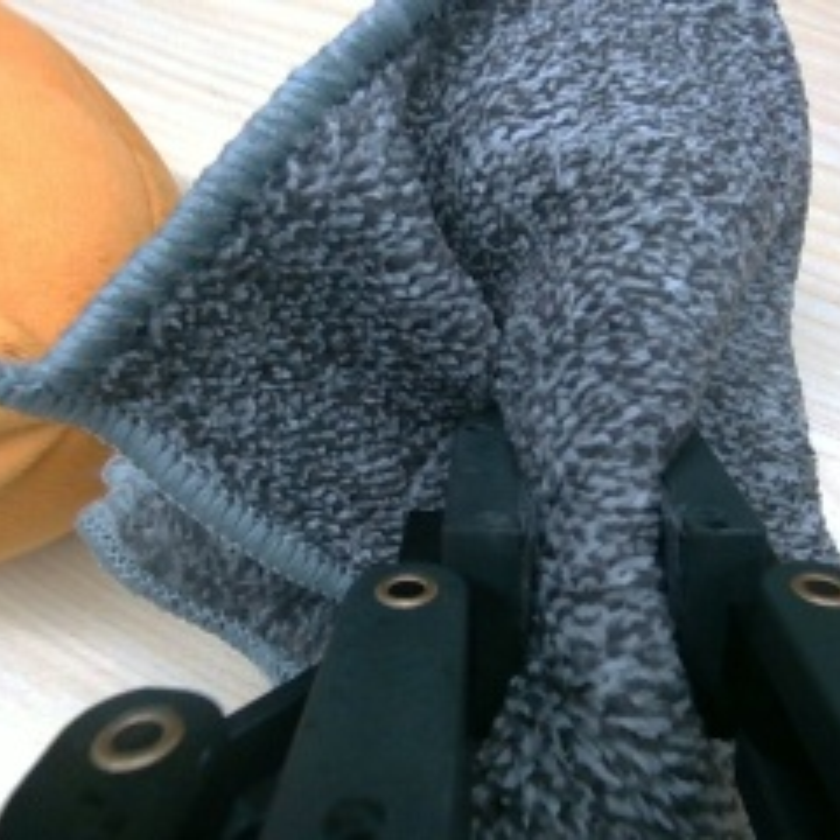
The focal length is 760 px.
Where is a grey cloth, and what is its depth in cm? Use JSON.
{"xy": [491, 225], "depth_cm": 10.0}
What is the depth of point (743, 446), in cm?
11.6
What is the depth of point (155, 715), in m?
0.06
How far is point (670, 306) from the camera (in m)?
0.09
